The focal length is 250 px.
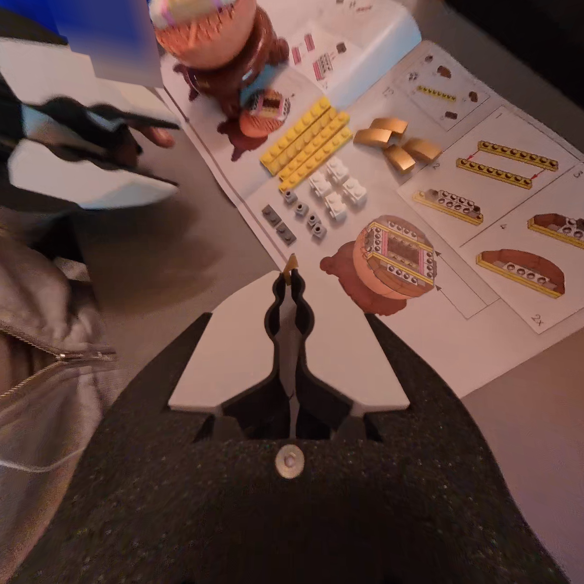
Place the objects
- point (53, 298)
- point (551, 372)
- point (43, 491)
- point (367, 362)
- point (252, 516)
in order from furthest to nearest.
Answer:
point (53, 298) → point (43, 491) → point (551, 372) → point (367, 362) → point (252, 516)

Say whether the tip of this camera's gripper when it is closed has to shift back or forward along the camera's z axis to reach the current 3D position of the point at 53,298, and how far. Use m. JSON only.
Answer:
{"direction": "forward", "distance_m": 0.071}

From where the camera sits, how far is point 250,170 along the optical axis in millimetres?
196

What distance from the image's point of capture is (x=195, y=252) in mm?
211

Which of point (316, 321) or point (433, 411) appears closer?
point (433, 411)

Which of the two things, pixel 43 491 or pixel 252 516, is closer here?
pixel 252 516

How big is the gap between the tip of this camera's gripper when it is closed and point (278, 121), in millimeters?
133

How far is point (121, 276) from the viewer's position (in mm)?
235

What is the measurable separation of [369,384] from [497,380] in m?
0.116

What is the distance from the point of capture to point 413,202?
160 mm

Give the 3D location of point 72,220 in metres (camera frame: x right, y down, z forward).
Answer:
(-0.240, -0.079, 0.268)

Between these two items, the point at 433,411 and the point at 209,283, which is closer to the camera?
the point at 433,411

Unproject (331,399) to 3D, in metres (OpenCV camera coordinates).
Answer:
(0.011, 0.029, 0.066)

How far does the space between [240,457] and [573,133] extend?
0.227 m

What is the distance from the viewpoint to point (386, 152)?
0.167 meters

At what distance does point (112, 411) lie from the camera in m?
0.062

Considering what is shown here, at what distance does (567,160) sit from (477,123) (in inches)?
2.04

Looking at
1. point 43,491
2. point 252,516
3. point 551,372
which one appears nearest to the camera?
point 252,516

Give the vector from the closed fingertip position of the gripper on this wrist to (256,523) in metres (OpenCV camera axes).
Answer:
(-0.005, 0.049, -0.102)

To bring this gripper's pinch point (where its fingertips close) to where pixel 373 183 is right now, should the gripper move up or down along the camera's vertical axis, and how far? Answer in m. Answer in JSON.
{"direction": "up", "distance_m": 0.065}

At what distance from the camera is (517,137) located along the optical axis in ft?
0.481

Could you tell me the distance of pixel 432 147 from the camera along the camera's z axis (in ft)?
0.502

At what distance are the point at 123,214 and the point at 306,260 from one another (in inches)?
7.82

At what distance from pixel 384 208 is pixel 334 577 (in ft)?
0.565

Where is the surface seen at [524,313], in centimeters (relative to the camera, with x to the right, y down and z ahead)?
(12.8, 1.2, 13.5)

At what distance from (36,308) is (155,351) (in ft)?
0.323

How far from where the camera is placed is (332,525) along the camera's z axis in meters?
0.041
